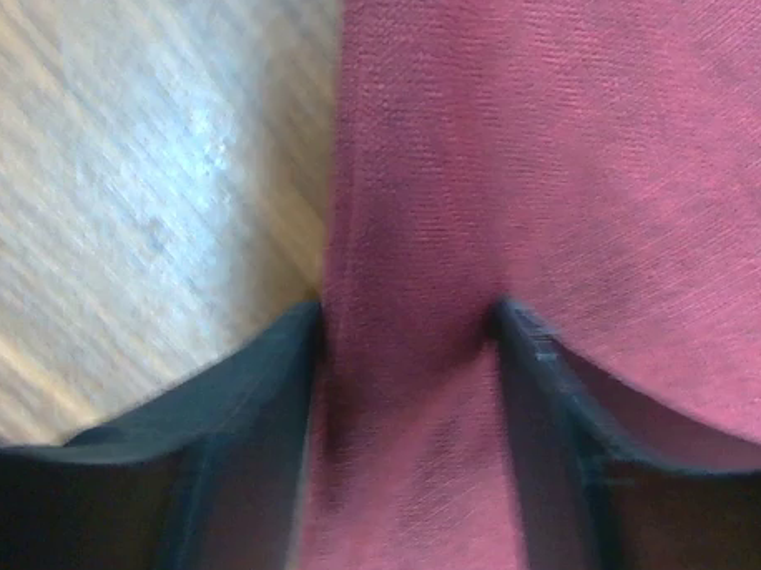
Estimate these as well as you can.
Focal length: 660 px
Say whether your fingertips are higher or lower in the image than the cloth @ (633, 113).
Lower.
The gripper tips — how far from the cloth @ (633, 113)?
About 0.065 meters.
